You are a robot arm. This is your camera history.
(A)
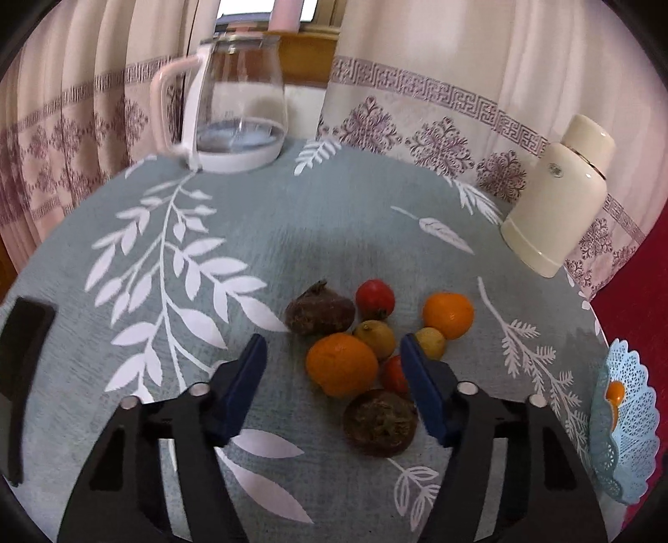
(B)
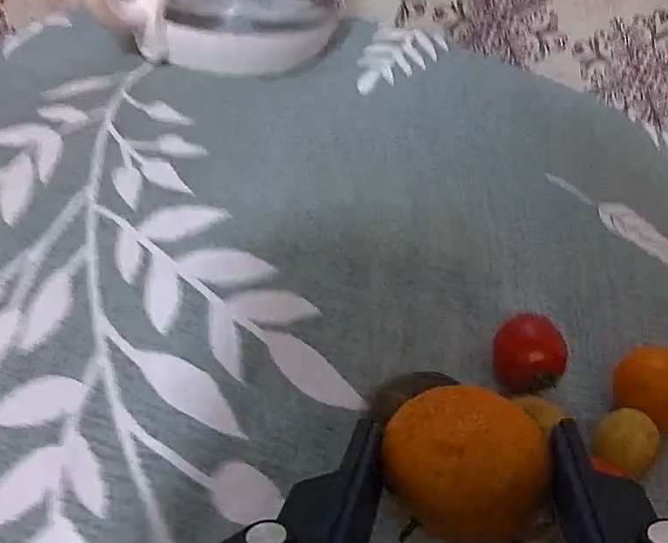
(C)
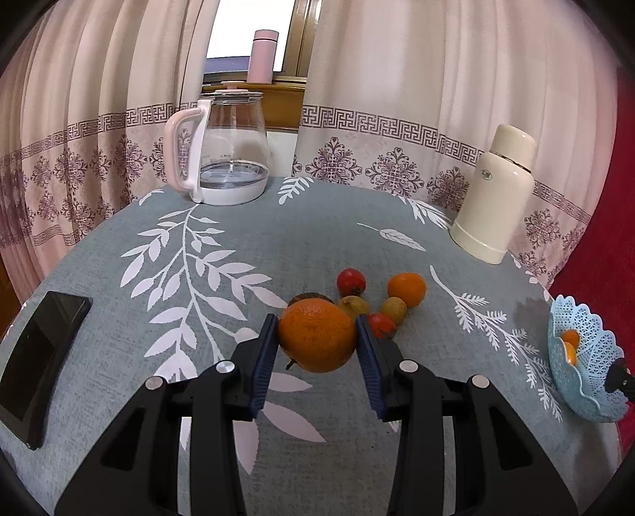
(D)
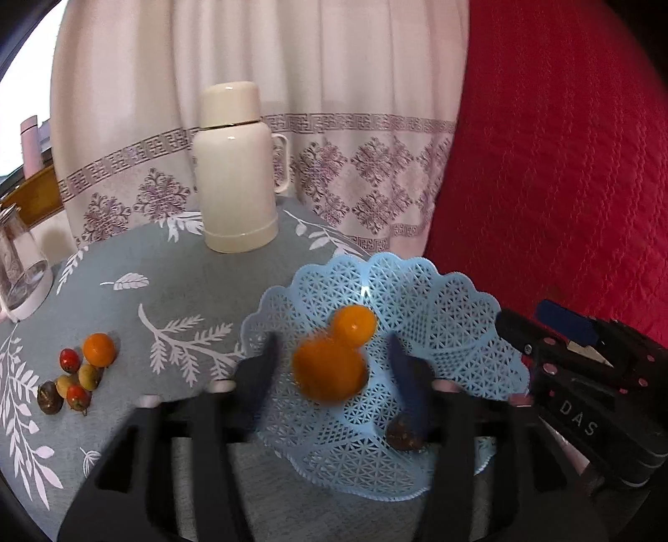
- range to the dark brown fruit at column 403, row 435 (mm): 138
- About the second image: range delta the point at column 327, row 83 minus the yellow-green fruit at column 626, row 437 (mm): 179
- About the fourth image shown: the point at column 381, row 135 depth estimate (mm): 643
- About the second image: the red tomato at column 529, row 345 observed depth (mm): 179
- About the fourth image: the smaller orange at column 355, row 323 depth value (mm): 215
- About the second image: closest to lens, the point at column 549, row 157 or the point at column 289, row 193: point at column 289, row 193
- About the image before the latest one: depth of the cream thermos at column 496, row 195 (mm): 312
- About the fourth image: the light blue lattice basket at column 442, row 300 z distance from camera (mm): 233
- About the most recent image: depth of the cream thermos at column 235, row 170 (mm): 304
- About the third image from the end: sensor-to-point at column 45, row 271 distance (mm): 183
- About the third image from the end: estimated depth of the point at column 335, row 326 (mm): 195
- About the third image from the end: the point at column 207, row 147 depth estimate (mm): 256
